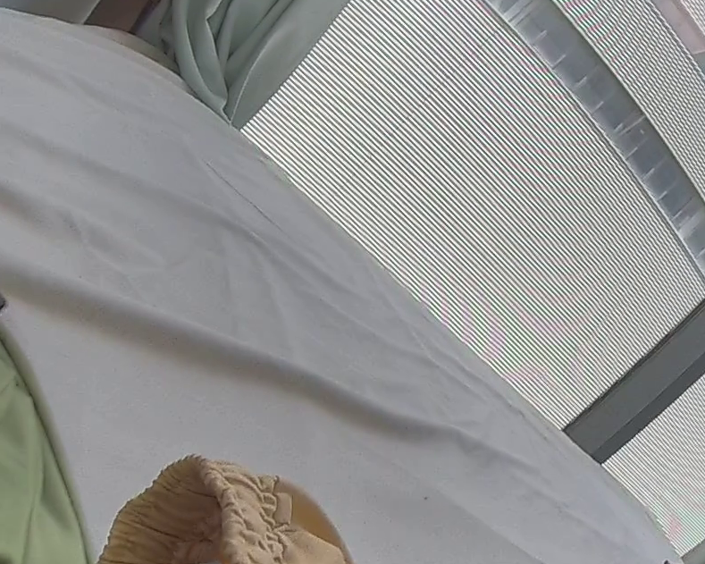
I want the one farther from the camera, the spot at pixel (x=480, y=324) or the spot at pixel (x=483, y=523). Answer: spot at pixel (x=480, y=324)
how far is the spot at pixel (x=525, y=481) from the spot at pixel (x=418, y=256) in real life
I need it in m. Answer: 0.684
Distance of the spot at pixel (x=525, y=481) from the lens? I need it in m. Answer: 0.592
how far is it the spot at pixel (x=121, y=30) to the spot at pixel (x=357, y=269)
I need it in m. Answer: 0.662
